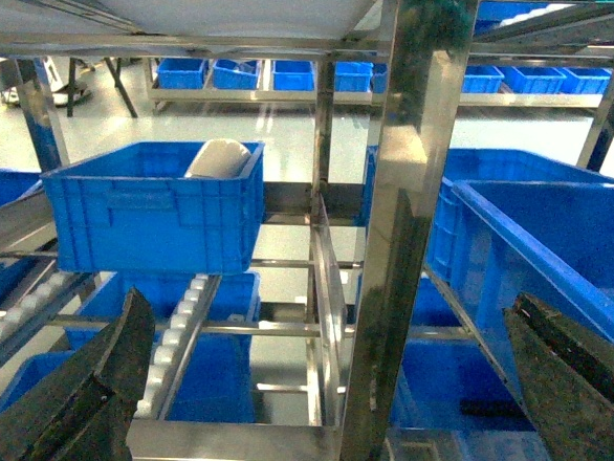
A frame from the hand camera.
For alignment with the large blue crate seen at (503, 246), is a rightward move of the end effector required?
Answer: yes
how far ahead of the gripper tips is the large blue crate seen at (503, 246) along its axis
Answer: around 32 centimetres
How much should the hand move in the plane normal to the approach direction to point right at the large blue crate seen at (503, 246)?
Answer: 23 centimetres to the right, 20 centimetres down
